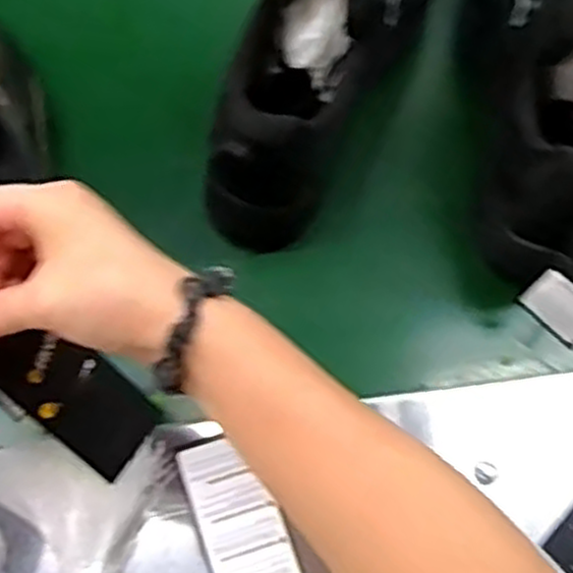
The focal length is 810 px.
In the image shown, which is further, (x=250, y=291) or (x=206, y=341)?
(x=250, y=291)

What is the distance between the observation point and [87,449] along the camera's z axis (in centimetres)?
44.8

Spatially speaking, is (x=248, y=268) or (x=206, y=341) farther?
(x=248, y=268)

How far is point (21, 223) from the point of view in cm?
36.0

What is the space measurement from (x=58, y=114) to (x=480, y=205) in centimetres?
32.6

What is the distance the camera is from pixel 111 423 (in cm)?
45.3

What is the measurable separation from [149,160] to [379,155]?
0.584 feet

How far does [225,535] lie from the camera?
18.73 inches

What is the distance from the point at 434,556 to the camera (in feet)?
1.049

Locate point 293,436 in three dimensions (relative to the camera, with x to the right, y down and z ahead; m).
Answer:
(0.003, 0.063, 0.337)

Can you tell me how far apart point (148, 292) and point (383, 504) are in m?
0.133

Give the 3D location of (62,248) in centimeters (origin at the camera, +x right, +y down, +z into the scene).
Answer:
(-10.0, -1.7, 35.4)

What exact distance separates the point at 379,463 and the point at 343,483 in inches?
0.67

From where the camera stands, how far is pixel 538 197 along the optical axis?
1.702 ft

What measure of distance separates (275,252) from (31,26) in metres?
0.287

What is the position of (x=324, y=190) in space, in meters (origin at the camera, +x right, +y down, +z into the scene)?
(0.027, -0.069, 0.594)

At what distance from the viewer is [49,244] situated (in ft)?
1.173

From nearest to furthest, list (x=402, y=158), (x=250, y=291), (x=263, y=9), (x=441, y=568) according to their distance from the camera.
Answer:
(x=441, y=568) < (x=263, y=9) < (x=250, y=291) < (x=402, y=158)

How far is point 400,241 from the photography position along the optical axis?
61.8 cm

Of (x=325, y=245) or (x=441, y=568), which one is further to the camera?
(x=325, y=245)

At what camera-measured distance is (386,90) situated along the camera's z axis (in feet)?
2.052

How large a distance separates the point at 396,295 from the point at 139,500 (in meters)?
0.245

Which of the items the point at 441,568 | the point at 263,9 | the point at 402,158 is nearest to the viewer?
the point at 441,568
